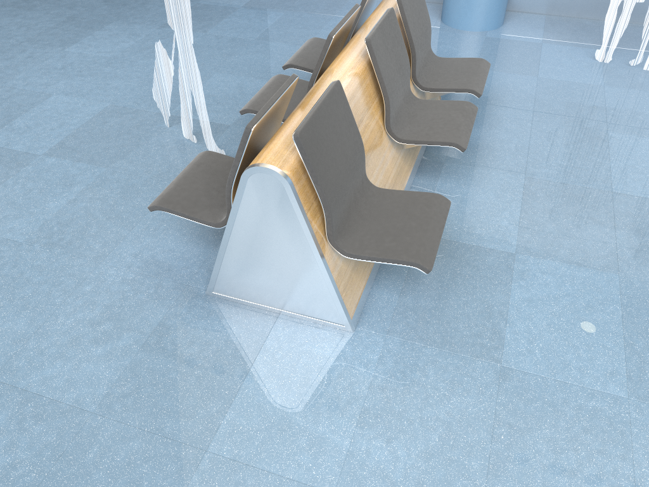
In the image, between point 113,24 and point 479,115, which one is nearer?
point 479,115

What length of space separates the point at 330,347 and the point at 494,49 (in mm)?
3557

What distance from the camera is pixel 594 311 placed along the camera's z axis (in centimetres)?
257

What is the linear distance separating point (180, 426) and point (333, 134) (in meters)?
1.28

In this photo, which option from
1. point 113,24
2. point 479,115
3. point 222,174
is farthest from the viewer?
point 113,24

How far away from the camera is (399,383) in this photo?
2279 mm

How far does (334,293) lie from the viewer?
2.36 metres

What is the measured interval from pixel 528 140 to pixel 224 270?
2312 millimetres

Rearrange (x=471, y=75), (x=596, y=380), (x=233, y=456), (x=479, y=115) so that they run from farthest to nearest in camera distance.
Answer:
(x=479, y=115), (x=471, y=75), (x=596, y=380), (x=233, y=456)

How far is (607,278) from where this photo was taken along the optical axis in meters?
2.74

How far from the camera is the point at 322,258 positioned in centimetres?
226

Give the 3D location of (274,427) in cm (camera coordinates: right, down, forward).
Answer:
(-19, 70, 213)

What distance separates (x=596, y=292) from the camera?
8.75 feet

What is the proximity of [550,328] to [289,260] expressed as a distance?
3.94 feet

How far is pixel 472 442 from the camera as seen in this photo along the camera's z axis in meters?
2.08

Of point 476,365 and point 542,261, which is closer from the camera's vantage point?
point 476,365

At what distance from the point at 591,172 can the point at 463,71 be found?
39.6 inches

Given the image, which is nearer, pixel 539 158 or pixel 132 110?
pixel 539 158

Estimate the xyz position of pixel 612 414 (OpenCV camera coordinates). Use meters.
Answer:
(1.11, 0.66, 2.17)

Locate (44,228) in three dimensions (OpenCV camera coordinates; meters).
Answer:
(-1.52, -0.08, 3.04)

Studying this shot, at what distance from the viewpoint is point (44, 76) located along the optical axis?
14.8ft

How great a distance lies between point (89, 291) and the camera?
2.68 m

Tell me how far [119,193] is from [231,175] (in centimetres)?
132
